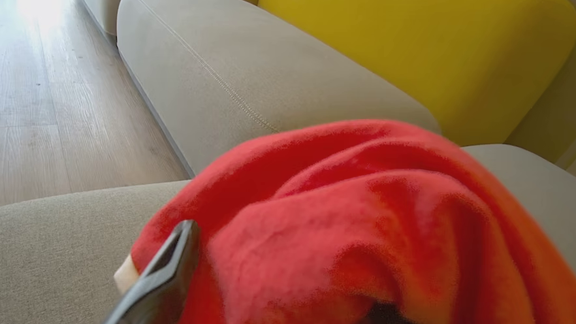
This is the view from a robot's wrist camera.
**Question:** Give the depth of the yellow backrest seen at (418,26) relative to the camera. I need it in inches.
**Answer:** 32.9 in.

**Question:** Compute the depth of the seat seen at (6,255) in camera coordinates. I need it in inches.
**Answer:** 8.9 in.

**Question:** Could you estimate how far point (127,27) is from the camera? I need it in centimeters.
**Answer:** 105.4 cm.

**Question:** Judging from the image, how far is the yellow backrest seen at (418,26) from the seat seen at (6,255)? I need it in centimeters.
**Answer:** 90.7 cm.

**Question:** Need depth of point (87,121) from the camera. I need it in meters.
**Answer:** 0.961 m.

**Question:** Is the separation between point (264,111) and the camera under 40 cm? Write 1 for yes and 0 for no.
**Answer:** 0

